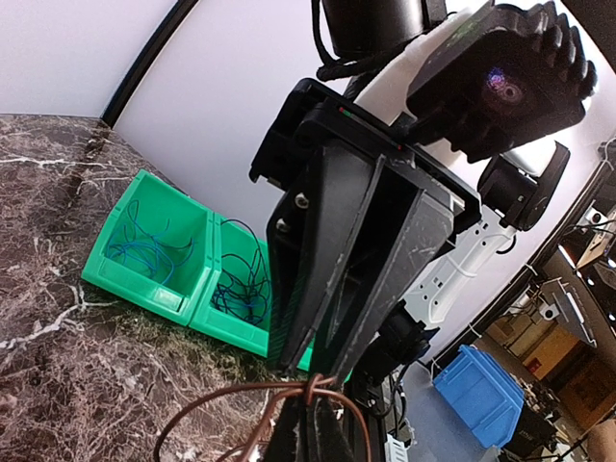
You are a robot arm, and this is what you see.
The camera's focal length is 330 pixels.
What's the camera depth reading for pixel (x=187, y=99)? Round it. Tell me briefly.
27 in.
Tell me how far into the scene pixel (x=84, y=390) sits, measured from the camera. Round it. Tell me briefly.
That's 8 in.
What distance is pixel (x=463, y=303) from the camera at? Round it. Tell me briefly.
Close to 28 in.
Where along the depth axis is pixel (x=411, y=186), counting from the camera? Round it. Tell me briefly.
5 in or so.
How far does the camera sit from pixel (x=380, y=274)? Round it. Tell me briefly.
Estimated at 4 in.
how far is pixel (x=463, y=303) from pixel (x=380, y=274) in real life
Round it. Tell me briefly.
28 in
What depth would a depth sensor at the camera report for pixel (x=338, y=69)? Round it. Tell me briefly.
Around 7 in.
